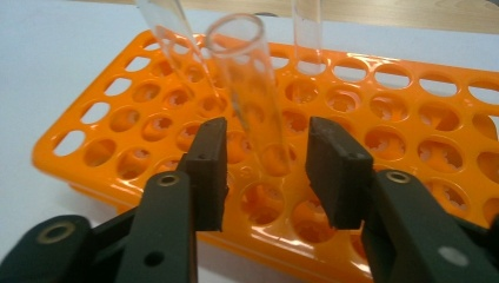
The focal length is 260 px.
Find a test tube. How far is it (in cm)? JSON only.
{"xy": [307, 19], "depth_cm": 12.7}
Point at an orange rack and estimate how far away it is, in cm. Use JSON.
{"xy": [118, 138], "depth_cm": 13.7}
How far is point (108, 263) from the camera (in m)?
0.060
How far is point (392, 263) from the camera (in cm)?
6.2
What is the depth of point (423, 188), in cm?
6.6
